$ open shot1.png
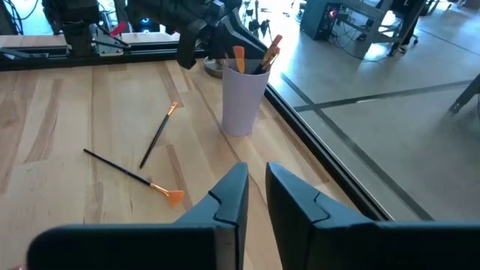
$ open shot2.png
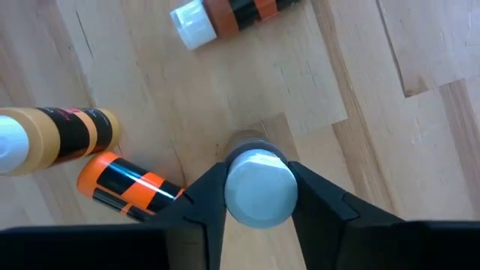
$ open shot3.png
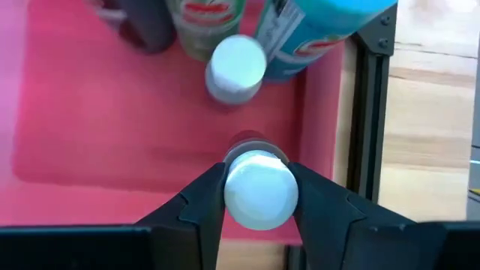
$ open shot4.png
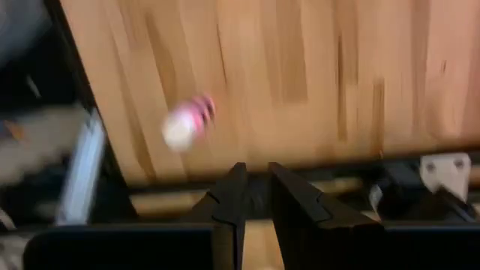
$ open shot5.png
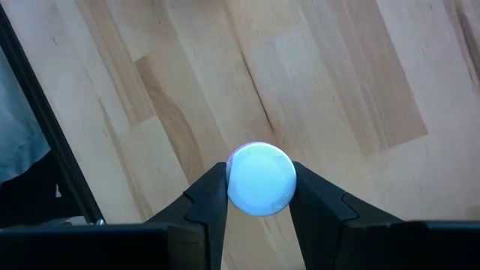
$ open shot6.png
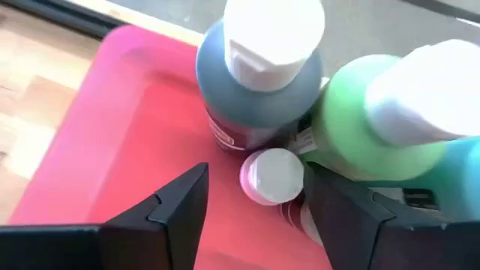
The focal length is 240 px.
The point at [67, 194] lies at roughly 18 cm from the camera.
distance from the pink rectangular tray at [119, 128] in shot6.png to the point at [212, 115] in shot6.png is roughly 15 cm
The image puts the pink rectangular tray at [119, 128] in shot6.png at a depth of 22 cm.
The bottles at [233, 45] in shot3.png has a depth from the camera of 12 cm.
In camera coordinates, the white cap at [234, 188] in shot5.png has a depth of 9 cm.
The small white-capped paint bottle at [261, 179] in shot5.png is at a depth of 9 cm.
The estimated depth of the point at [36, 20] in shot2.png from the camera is 18 cm.
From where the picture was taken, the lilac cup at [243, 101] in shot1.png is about 39 cm away.
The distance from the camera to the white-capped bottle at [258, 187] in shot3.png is 9 cm.
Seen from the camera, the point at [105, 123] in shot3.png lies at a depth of 21 cm.
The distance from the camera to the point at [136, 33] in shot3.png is 16 cm.
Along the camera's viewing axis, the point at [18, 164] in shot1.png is 34 cm out.
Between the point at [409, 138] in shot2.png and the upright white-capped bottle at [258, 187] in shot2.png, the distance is 15 cm.
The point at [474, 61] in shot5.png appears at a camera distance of 15 cm.
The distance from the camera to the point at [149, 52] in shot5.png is 19 cm.
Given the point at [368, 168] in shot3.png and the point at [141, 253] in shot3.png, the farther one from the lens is the point at [368, 168] in shot3.png.
